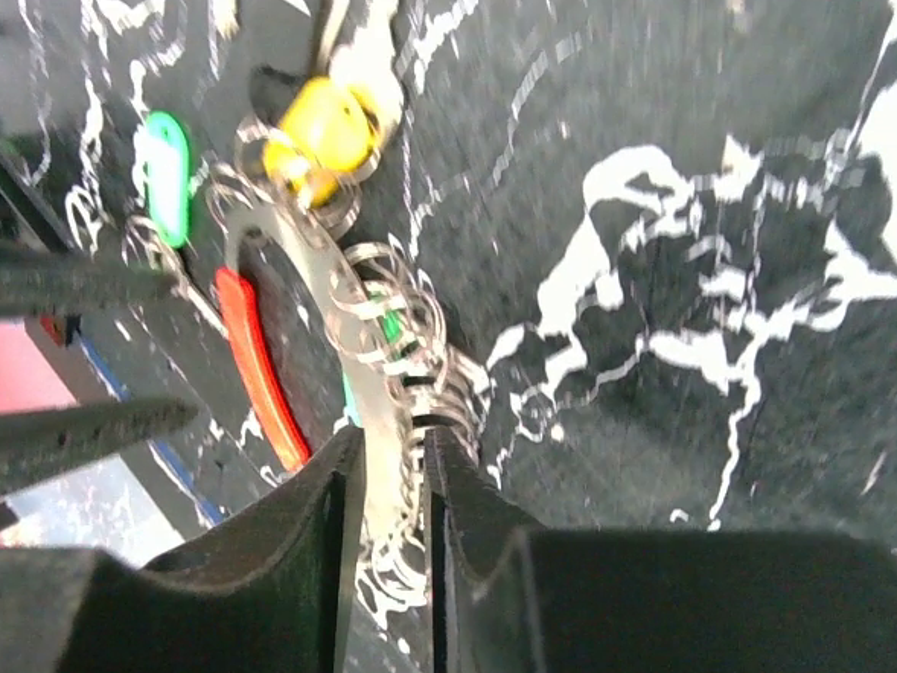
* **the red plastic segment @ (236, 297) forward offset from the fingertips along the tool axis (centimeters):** 8.9
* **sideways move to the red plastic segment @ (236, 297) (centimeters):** left 5.9
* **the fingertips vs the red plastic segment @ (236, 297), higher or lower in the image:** lower
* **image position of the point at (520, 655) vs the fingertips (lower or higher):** lower
